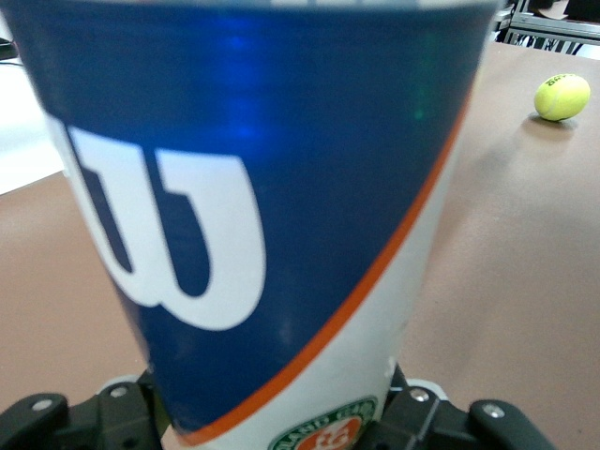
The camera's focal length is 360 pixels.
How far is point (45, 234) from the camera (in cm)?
30.5
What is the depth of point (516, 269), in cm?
29.6
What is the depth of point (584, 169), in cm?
43.8
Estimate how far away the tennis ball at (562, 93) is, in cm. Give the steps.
Physical size: about 6.2 cm
Edges: (562, 74), (562, 118)
Size in the image = 118 - 74 = 44 px
Distance = focal length * physical size / size in the image = 360 * 6.2 / 44 = 50.7 cm
